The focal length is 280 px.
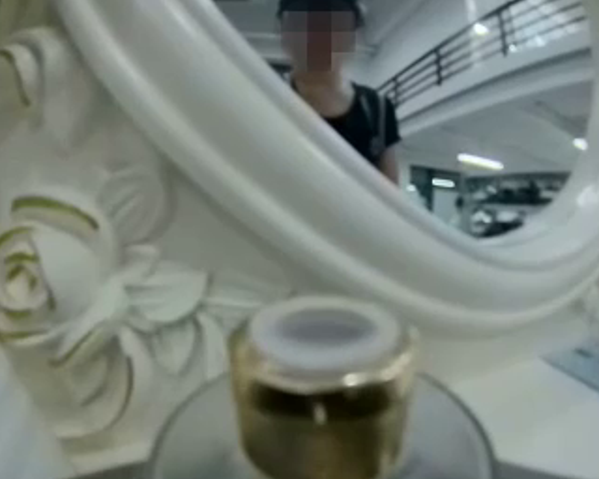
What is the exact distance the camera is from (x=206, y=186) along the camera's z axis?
0.100m

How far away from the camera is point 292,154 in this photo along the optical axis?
0.103m

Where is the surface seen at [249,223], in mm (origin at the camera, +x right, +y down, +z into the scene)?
(-18, -6, 105)

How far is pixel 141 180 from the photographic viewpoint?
0.101 meters

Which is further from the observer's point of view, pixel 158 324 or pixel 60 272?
pixel 158 324

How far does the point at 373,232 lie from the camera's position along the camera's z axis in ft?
0.373

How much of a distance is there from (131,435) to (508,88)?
3.721 m

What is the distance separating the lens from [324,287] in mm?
119

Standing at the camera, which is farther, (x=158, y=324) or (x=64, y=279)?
(x=158, y=324)

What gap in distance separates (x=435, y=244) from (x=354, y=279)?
43mm

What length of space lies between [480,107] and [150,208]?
12.414 feet

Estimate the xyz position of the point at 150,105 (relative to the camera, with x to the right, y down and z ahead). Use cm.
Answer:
(-5.0, -4.7, 9.1)

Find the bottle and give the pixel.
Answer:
(322,461)

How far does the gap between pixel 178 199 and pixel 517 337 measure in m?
0.230

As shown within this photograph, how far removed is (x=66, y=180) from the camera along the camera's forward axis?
0.092m

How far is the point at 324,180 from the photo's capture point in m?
0.107

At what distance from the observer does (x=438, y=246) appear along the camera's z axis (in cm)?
12.3

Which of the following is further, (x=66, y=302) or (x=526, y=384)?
(x=526, y=384)
